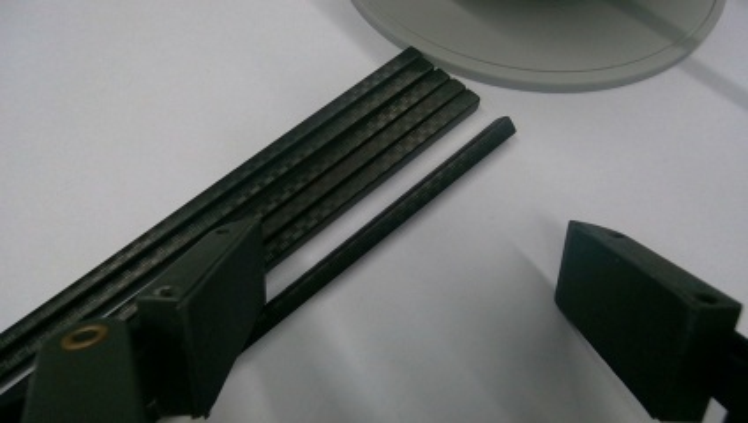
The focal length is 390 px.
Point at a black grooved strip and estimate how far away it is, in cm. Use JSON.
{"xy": [388, 221], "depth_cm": 11.0}
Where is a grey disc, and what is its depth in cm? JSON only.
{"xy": [526, 44], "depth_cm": 13.8}
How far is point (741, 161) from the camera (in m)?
0.12
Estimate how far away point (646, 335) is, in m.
0.07
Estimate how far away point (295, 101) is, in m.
0.13
